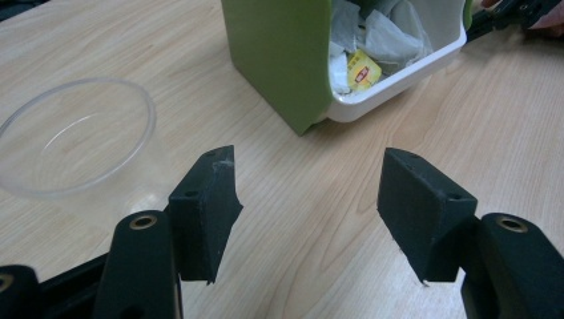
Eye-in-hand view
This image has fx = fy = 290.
The distance between the lens and the point at column 411, row 126 is 25.1 centimeters.
The point at column 454, row 118 is at a depth of 25.5 centimeters.
The range from the camera to the point at column 532, row 128 is 24.8 centimeters.
The estimated distance from the point at column 411, row 126 to the point at column 502, row 289 is 21.5 centimeters.
